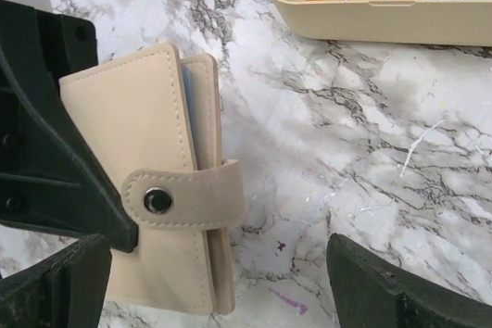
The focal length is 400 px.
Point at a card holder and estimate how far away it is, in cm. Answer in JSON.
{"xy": [132, 117], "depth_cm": 15.9}
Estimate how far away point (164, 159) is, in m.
0.155
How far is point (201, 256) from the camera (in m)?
0.154
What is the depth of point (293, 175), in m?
0.261
